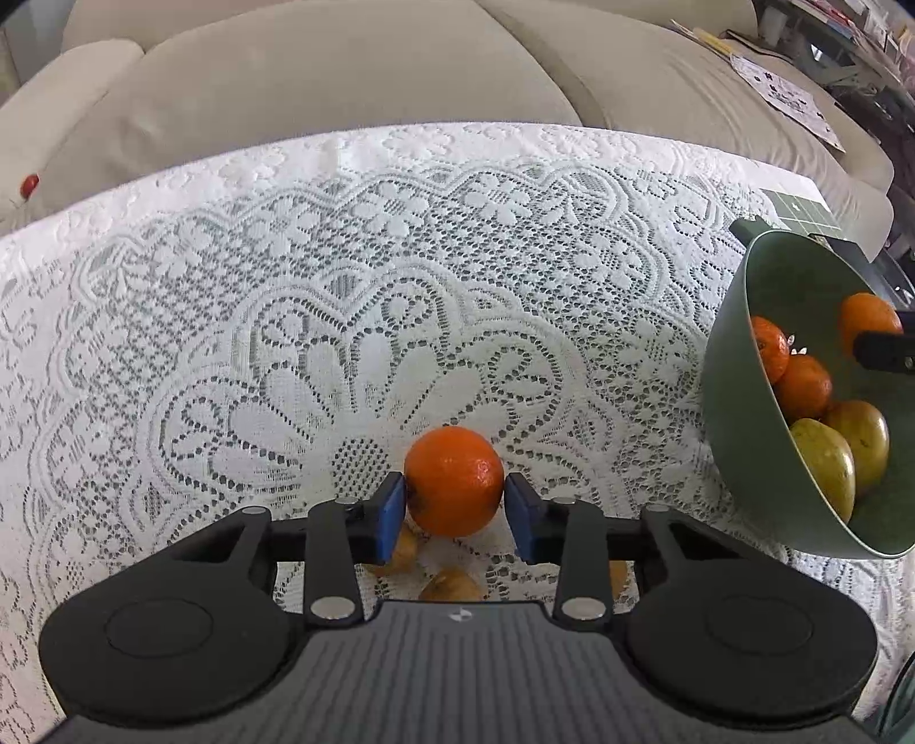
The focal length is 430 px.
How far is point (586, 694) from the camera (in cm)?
4.3
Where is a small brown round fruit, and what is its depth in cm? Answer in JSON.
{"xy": [449, 585], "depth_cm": 15.0}
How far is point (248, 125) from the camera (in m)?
0.32
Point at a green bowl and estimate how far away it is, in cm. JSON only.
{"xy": [792, 283], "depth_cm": 21.2}
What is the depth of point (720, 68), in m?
0.56
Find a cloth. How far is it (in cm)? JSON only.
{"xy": [221, 334], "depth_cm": 21.2}
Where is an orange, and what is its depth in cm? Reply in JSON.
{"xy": [452, 471], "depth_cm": 14.4}
